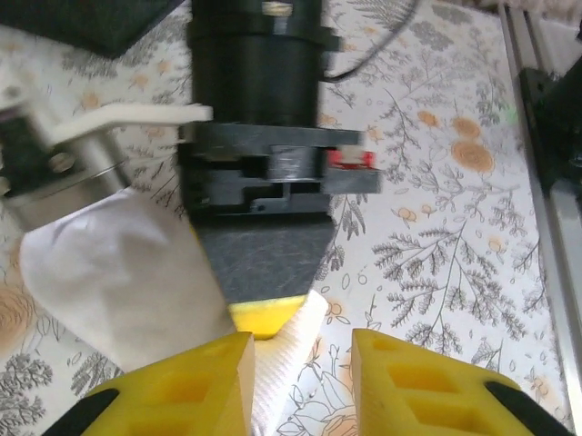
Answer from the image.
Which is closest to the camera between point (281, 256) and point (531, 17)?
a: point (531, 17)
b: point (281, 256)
b
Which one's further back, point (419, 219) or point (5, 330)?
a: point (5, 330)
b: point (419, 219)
b
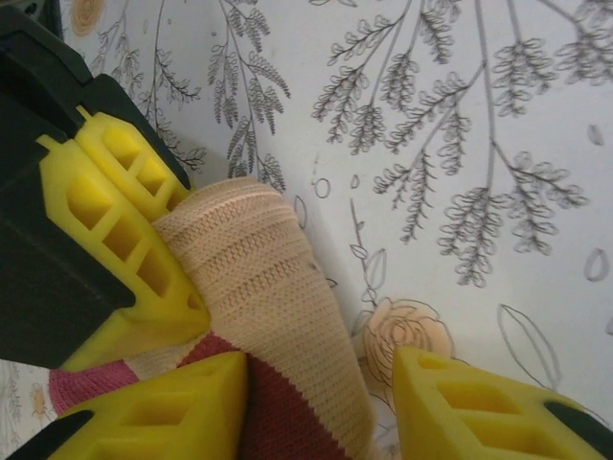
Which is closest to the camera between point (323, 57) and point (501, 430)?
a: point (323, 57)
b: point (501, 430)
b
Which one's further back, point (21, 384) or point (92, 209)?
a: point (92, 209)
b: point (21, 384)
b
